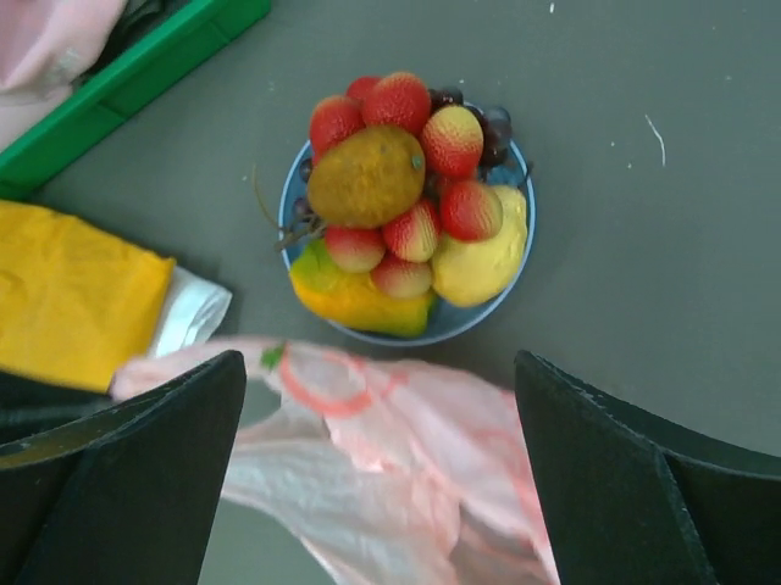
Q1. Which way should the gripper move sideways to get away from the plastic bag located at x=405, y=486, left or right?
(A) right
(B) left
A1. B

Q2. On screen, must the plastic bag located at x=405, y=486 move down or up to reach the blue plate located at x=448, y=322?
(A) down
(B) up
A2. B

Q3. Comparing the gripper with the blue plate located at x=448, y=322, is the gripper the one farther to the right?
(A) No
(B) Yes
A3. A

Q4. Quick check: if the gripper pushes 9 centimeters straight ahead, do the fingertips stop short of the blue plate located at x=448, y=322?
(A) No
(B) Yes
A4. B

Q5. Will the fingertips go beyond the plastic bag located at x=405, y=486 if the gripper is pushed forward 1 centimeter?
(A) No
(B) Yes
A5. A

